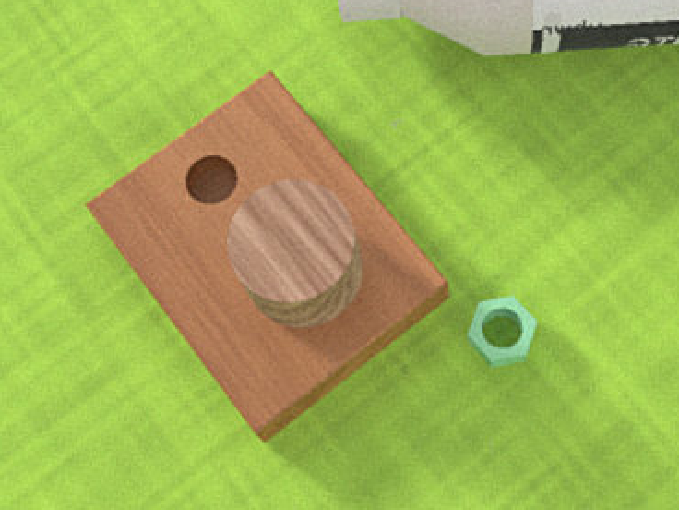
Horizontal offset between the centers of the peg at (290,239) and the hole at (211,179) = 2.9 cm
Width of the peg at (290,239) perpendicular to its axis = 2.5 cm
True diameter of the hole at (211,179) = 1.1 cm
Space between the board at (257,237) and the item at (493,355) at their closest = 0.7 cm
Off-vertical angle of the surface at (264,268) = 90°
